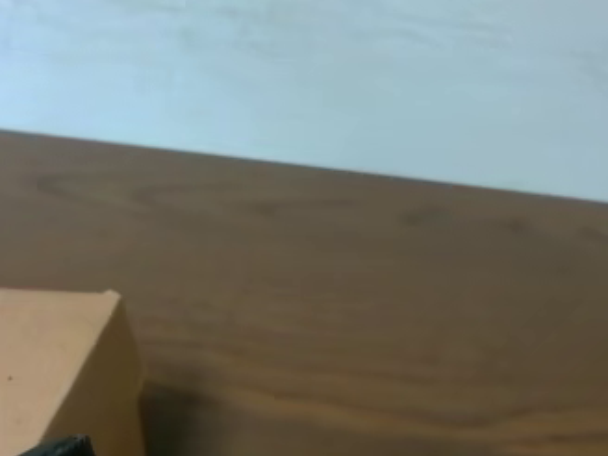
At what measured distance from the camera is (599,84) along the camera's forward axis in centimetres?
53.8

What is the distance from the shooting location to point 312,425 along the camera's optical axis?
12.64 inches

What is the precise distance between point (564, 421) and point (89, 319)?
25.5 centimetres

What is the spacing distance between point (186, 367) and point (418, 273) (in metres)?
0.192

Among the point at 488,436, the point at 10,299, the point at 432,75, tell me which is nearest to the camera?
the point at 10,299

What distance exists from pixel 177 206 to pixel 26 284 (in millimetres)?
148

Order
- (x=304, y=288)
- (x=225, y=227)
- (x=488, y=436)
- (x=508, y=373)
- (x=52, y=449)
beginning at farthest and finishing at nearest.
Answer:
(x=225, y=227) → (x=304, y=288) → (x=508, y=373) → (x=488, y=436) → (x=52, y=449)

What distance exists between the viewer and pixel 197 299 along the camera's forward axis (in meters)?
0.421

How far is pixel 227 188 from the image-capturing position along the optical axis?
57.9 centimetres

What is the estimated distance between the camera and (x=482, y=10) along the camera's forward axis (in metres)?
0.528

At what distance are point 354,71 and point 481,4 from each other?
0.128m

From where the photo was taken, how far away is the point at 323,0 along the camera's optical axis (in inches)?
21.49

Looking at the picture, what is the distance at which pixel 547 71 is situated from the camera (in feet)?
1.775

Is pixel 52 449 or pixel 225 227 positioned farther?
pixel 225 227

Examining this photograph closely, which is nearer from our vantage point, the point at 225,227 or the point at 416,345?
the point at 416,345

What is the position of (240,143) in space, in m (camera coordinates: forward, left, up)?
(0.625, 0.061, 0.084)

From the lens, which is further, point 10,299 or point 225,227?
point 225,227

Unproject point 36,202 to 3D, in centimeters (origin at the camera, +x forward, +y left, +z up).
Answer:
(53.6, 22.0, 2.0)

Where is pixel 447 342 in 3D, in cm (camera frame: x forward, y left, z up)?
(38.6, -9.5, -7.5)

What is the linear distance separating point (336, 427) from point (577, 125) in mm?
402

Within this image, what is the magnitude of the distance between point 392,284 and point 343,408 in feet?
0.438

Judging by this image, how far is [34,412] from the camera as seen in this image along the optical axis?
192 millimetres

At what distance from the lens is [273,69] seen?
1.909 ft
